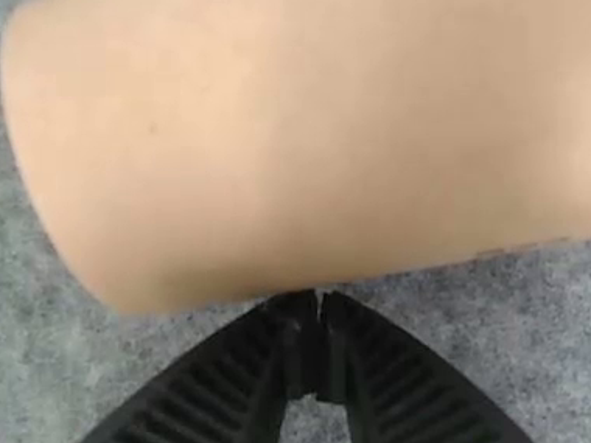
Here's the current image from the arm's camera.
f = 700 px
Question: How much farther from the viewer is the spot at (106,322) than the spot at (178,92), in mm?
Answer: Around 55 mm, I think.

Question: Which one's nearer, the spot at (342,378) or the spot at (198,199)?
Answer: The spot at (198,199) is closer.

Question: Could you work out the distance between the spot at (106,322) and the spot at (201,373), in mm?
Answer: About 47 mm apart.

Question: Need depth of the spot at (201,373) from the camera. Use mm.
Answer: It's about 104 mm away.

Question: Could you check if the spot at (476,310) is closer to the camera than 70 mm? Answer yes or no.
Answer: no

